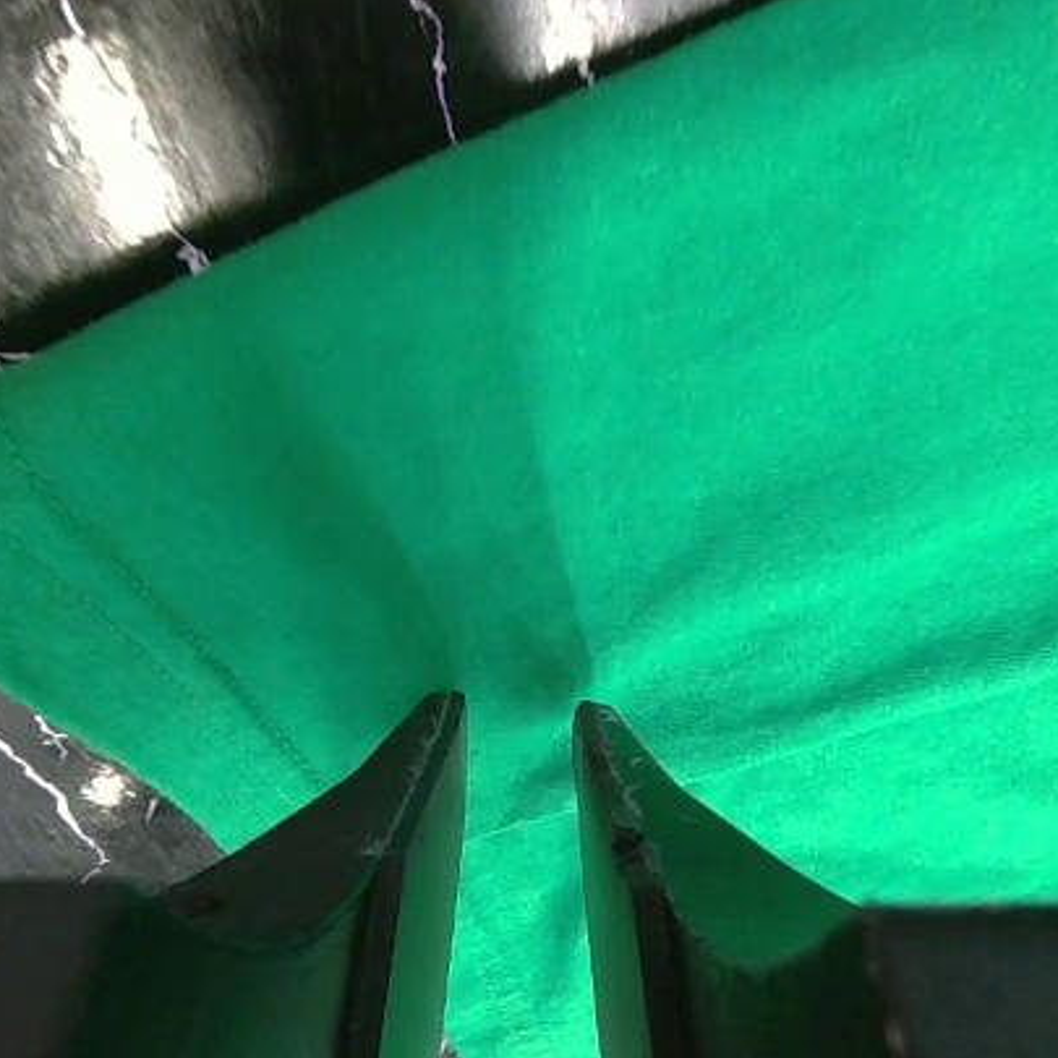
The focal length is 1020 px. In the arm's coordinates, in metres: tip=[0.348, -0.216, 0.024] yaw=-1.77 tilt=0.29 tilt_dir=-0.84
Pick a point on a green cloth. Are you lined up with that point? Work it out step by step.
Green cloth: pixel (855, 398)
Where the gripper would land: (512, 694)
Error right in the picture ≈ 0.045 m
Error up in the picture ≈ 0.047 m
Picture right, in the arm's axes = (cos(yaw), sin(yaw)) = (cos(-1.77), sin(-1.77)) = (-0.198, -0.980)
Picture up, in the arm's axes = (-sin(yaw), cos(yaw)) = (0.980, -0.198)
Move = error right · picture right + error up · picture up = 0.045 · (-0.198, -0.980) + 0.047 · (0.980, -0.198) = (0.037, -0.053) m
Target = tip + move = (0.348, -0.216) + (0.037, -0.053) = (0.385, -0.269) m
Length of the move = √(0.037² + (-0.053)²) = 0.065 m
Lined up (within 0.02 m)? 0.065 ≥ 0.02, so no
